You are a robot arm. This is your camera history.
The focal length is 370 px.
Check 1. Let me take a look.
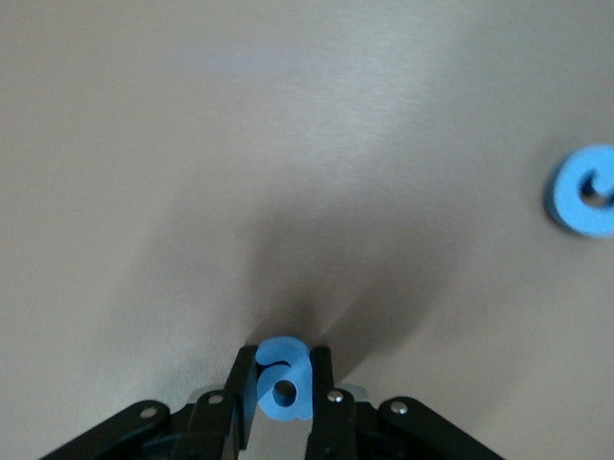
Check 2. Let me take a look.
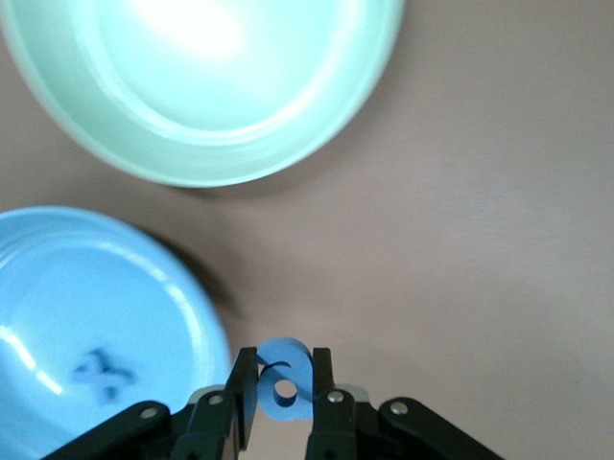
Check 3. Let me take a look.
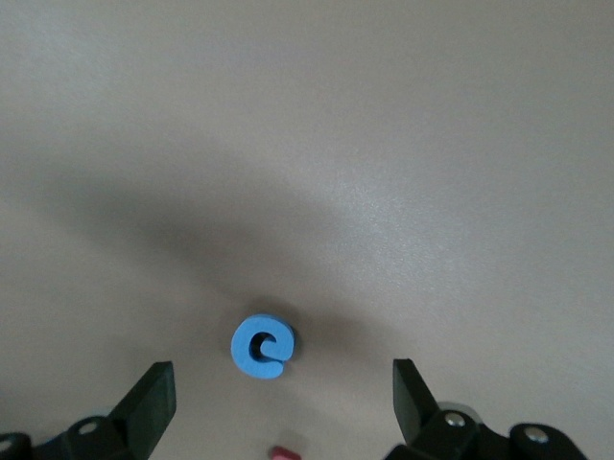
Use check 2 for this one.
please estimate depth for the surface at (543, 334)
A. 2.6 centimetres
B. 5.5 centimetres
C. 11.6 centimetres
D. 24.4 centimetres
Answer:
D.
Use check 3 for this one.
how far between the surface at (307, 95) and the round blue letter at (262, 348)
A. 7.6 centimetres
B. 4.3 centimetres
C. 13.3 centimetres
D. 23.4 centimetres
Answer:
C.
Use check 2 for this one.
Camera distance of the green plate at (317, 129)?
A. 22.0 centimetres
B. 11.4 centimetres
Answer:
A.
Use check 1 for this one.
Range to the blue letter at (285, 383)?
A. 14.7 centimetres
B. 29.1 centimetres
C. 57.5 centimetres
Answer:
A.
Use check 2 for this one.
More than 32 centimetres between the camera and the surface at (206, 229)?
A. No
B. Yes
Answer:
A.
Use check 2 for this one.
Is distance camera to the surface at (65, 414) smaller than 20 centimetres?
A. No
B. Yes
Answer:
A.
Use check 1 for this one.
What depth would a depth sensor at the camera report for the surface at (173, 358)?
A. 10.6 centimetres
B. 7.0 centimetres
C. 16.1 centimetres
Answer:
C.
